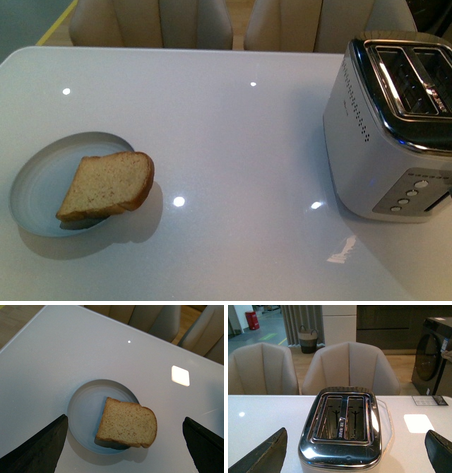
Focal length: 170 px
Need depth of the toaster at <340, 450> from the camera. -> ~28.1 centimeters
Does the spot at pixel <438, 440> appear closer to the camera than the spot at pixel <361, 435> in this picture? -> Yes
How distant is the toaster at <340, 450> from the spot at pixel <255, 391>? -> ~89.8 centimeters
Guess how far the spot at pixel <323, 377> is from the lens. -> ~89.5 centimeters
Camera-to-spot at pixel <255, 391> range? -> ~101.4 centimeters
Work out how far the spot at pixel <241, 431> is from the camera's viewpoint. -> ~59.3 centimeters
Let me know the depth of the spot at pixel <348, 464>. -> ~26.0 centimeters
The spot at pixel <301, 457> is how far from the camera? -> ~28.1 centimeters
